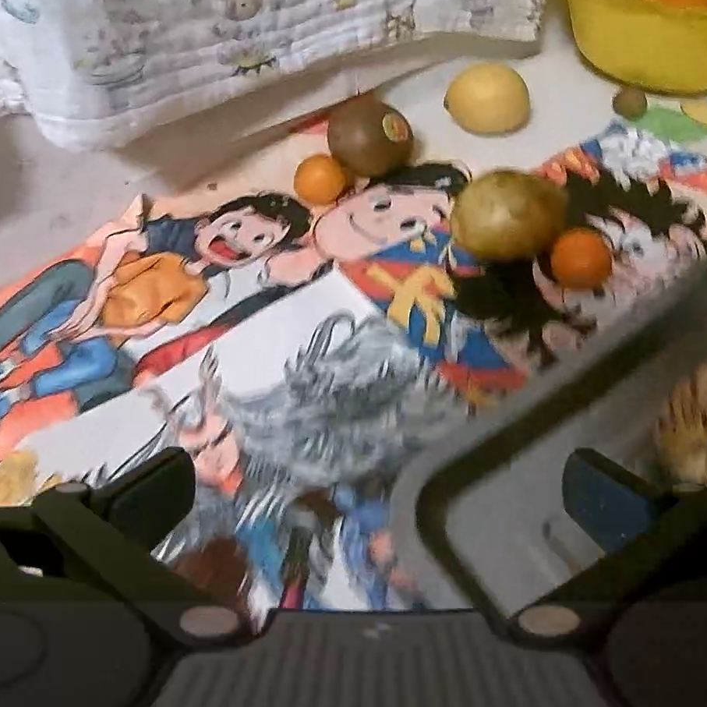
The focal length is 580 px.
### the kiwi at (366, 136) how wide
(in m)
0.06

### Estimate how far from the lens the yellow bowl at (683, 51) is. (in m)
0.39

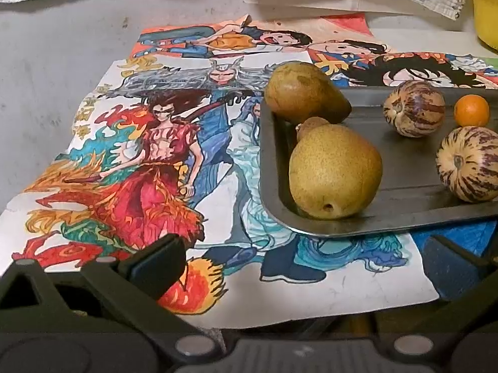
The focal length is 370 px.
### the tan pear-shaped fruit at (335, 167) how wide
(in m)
0.05

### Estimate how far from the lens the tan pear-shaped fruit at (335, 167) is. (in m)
0.20

